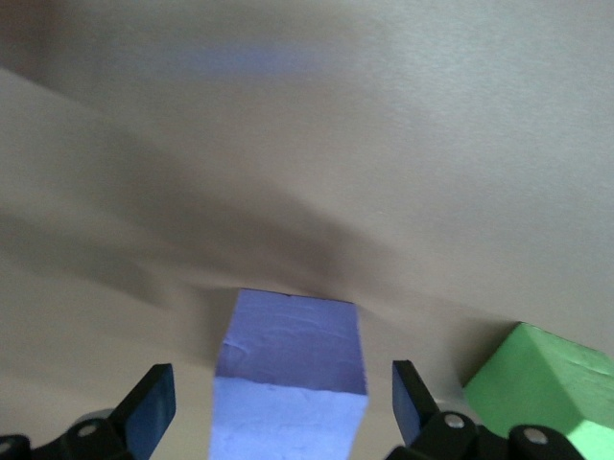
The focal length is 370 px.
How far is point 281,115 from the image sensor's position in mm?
152

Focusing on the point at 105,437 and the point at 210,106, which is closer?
the point at 105,437

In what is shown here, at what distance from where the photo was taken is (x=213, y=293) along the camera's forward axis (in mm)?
194

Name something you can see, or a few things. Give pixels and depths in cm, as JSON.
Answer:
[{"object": "purple block", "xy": [288, 369], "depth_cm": 14.6}, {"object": "green block", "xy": [543, 383], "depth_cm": 16.7}]

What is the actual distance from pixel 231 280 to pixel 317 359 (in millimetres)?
63

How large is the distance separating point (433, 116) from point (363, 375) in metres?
0.108

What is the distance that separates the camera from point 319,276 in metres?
0.186

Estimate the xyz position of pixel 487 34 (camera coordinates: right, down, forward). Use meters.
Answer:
(0.065, -0.072, 0.135)

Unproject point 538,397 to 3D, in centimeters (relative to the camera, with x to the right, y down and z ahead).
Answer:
(10.4, 7.5, 16.7)

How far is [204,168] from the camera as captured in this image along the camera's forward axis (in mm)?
163

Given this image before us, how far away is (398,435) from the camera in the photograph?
23.9cm

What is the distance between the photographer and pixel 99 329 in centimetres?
20.9

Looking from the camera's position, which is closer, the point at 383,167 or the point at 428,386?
the point at 383,167

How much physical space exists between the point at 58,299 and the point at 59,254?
0.100 feet

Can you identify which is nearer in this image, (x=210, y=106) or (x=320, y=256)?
(x=210, y=106)

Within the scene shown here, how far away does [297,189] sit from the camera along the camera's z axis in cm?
16.6

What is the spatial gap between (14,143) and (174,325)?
115mm

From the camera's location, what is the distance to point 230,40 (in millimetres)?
140
